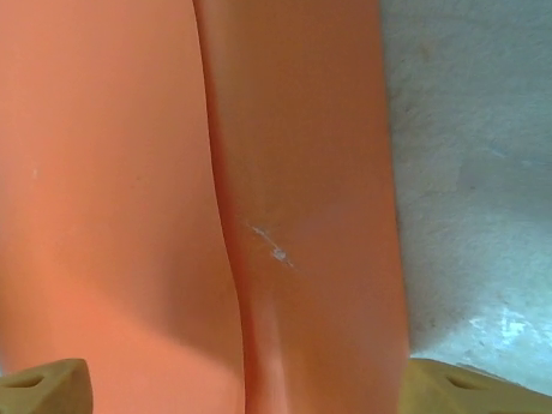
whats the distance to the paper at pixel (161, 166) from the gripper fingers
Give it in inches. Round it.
2 in
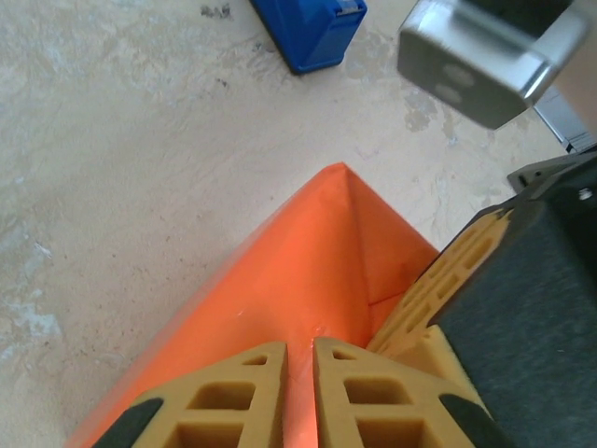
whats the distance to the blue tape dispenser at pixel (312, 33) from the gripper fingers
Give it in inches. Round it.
11 in
